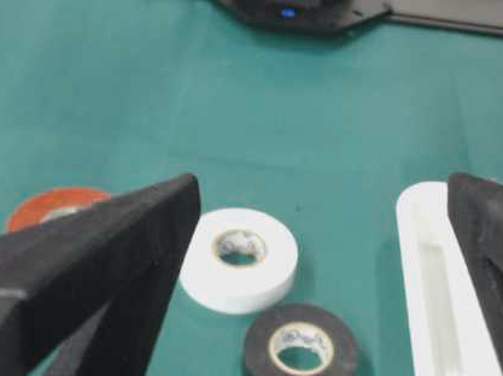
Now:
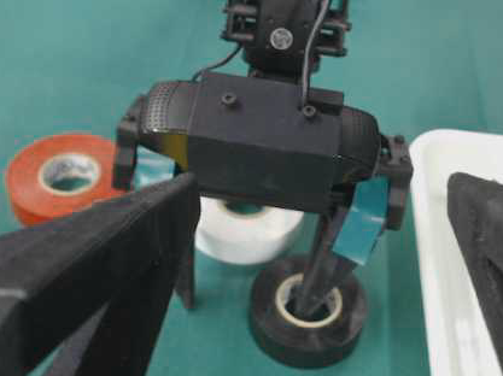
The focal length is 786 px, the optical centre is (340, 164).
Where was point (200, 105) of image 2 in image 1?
moved
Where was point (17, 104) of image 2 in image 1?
[18, 160]
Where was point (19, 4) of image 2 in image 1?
[21, 64]
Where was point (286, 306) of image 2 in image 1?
[279, 355]
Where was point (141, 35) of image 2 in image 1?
[139, 93]
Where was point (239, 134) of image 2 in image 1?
moved
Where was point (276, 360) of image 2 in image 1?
out of view
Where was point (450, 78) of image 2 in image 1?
[437, 133]
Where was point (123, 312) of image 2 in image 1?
on the gripper
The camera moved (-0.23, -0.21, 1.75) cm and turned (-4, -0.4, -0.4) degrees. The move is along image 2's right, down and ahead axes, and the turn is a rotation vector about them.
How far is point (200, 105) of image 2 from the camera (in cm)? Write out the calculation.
Match in image 1: it moved, so can't triangulate
Estimated depth ≈ 30.9 cm
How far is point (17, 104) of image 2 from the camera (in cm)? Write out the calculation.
Match in image 1: (18, 160)
Lens distortion: small
Corrected for the turn = (18, 160) rotated by (4, 0.4, 0.4) degrees = (24, 103)
Shift in x = 24 - 17 = 7 px, too small to triangulate
Estimated depth ≈ 51.6 cm
